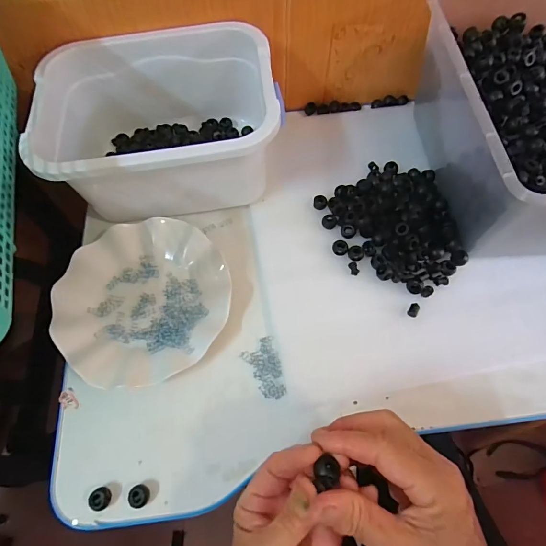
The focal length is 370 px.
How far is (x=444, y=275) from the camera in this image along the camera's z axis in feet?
1.327

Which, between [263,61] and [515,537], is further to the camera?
[515,537]

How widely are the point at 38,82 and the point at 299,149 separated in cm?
30.4

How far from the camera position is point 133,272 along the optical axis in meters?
0.421

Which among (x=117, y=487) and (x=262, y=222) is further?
(x=262, y=222)

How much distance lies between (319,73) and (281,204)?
0.639 feet

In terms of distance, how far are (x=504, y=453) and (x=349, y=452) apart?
89.8 centimetres

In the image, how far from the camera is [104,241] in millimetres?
423

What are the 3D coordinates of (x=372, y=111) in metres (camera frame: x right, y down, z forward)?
(0.145, -0.235, 0.540)

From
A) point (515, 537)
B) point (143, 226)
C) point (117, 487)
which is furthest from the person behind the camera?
point (515, 537)

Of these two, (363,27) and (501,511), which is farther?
(501,511)

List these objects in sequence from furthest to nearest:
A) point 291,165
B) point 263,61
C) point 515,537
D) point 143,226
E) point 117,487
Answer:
point 515,537
point 291,165
point 143,226
point 263,61
point 117,487

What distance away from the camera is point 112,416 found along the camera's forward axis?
36.1 cm

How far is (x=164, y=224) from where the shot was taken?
1.398 feet

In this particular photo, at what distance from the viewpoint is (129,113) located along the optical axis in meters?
0.488

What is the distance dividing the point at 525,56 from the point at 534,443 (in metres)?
0.889

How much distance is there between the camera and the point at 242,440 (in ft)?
1.150

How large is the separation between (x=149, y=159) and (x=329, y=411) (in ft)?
0.976

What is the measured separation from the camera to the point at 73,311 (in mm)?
393

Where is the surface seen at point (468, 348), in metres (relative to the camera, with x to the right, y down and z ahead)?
(0.202, 0.078, 0.382)

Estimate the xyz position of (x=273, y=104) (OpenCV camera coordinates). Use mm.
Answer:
(1, -163, 358)

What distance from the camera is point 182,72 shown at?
0.457 m

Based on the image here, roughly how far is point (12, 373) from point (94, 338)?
68.7 centimetres
